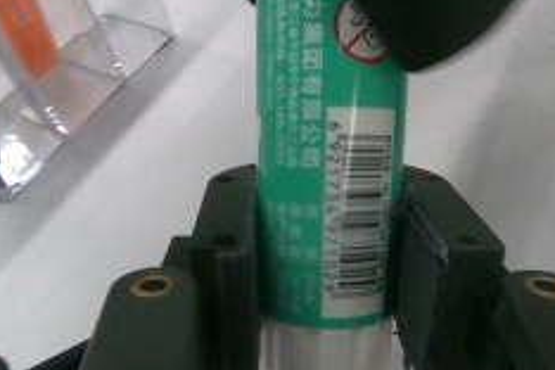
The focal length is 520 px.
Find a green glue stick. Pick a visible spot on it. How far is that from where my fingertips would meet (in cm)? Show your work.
Where the fingertips would meet: at (309, 236), depth ≈ 10.8 cm
Green glue stick: at (330, 77), depth ≈ 8.0 cm
Forward = object depth - fingertip depth = 8.0 - 10.8 = -2.8 cm
Right of the fingertips ≈ 0.2 cm
Down from the fingertips ≈ -2.3 cm
Distance = sqrt(forward^2 + right^2 + down^2) = sqrt((-2.8)^2 + 0.2^2 + (-2.3)^2) = 3.6 cm
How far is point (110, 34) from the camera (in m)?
0.235
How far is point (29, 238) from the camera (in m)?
0.213
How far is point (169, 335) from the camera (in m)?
0.064
